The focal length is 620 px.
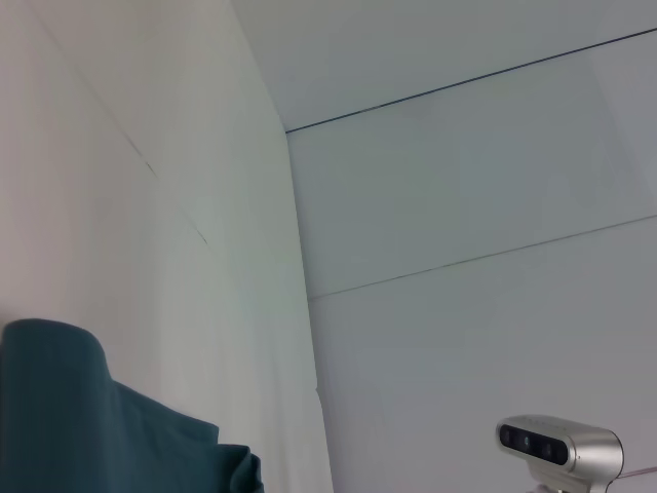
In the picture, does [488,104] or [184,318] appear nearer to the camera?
[184,318]

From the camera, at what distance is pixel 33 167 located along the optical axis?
1.140ft

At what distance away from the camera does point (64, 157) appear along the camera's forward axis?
383mm

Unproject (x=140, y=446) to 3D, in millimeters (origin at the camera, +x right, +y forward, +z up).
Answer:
(-112, 387, -120)

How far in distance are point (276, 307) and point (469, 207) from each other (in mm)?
451

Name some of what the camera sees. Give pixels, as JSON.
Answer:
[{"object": "shirt", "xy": [104, 430]}]

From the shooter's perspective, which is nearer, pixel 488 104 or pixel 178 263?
pixel 178 263

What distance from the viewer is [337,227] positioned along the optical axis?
1170mm

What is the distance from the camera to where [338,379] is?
1032 mm

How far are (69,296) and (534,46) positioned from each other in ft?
3.567

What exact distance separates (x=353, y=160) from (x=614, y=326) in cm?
55.2

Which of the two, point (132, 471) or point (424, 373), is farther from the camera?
point (424, 373)

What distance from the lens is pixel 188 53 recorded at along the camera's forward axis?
28.30 inches

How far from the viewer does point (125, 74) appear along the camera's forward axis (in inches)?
20.34

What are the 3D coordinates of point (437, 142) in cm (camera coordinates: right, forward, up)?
(22.1, 120.1, 20.8)

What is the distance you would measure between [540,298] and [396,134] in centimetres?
43.0

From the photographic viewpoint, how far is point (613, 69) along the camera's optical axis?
1.181 m

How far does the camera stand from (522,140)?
1157mm
